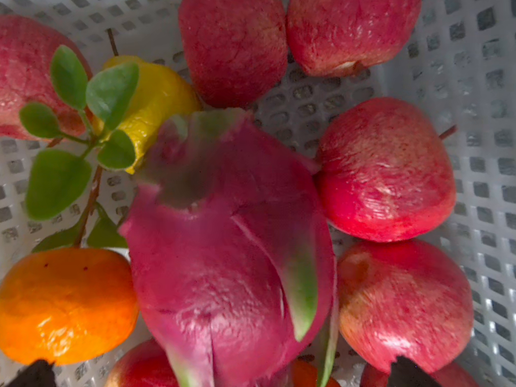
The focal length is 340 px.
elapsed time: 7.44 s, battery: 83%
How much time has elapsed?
The elapsed time is 7.44 s.
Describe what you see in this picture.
A white perforated plastic basket holds a dragon fruit, several red apples, orange citrus fruit, a yellow fruit and a sprig of green leaves, with dark gripper tips at the bottom edge.
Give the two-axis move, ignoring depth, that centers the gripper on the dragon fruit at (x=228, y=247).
Right: 0.003m and up: 0.018m
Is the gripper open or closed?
It is open.
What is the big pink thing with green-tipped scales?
It is a dragon fruit.
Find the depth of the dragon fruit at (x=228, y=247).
0.114m
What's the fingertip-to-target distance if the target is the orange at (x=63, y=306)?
0.079m
